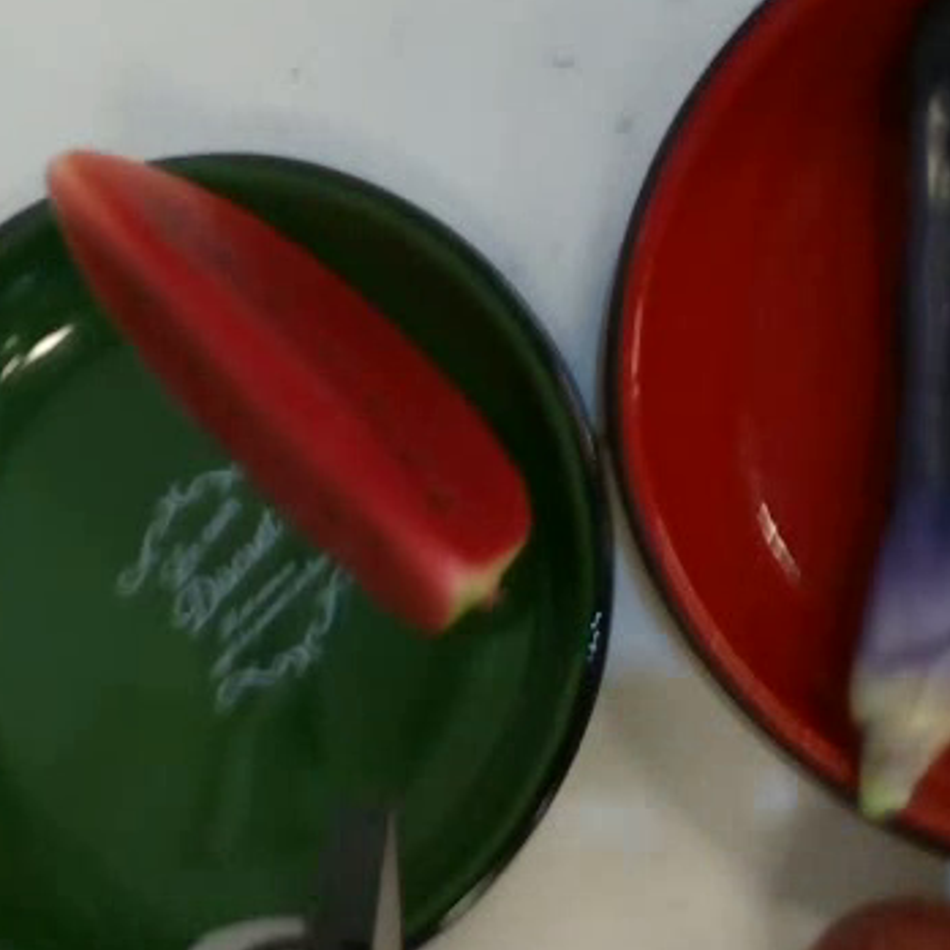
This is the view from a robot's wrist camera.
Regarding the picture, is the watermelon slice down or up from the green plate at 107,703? up
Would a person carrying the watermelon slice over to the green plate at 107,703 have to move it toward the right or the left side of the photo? left
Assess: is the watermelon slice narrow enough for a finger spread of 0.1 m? Yep
